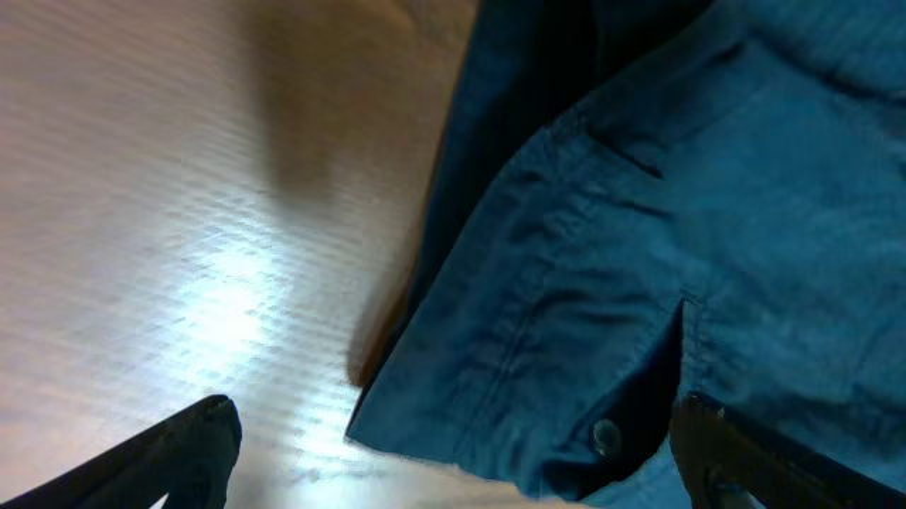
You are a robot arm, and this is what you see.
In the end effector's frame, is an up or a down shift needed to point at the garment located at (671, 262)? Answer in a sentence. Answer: It's down in the gripper's frame.
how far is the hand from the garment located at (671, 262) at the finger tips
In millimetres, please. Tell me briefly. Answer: Roughly 160 mm.
